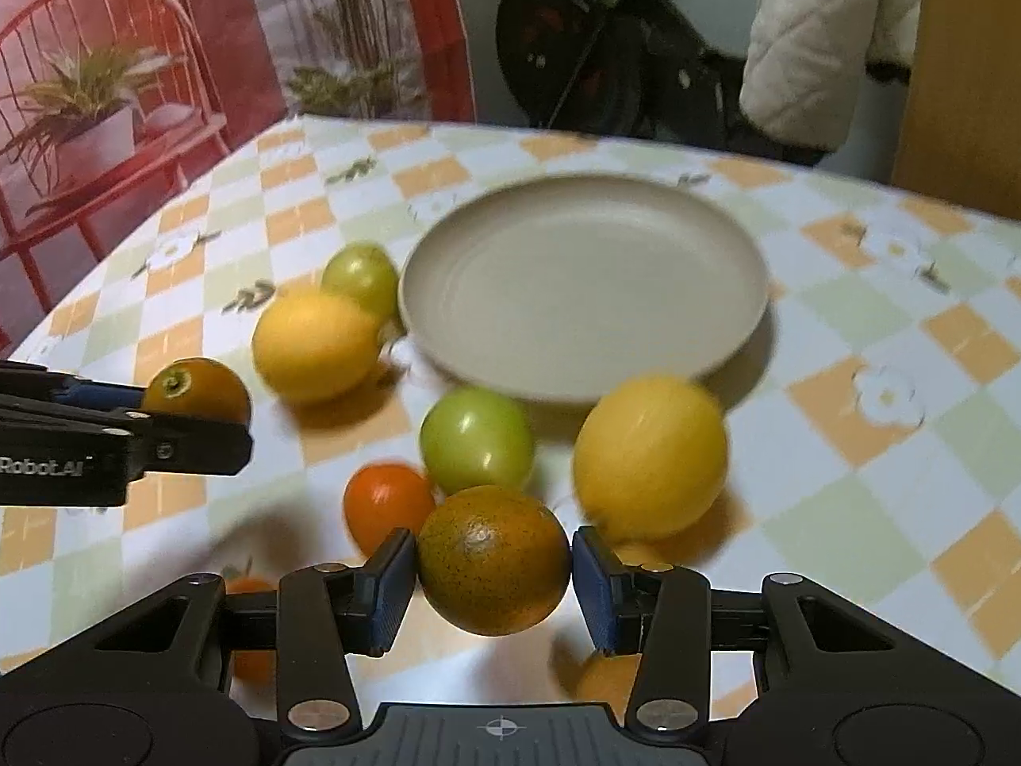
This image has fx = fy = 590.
Question: Can you tell me which is farther away, the beige plate or the lemon @ (650, 448)?
Answer: the beige plate

Question: Tell me the width of the lemon @ (650, 448) in the real world.
Answer: 5.6 cm

Question: The green fruit @ (360, 272) from the beige plate @ (562, 286), distance?
Answer: 11.2 cm

Question: Estimate how far from the lens the green fruit @ (360, 272) is.
Answer: 30.8 cm

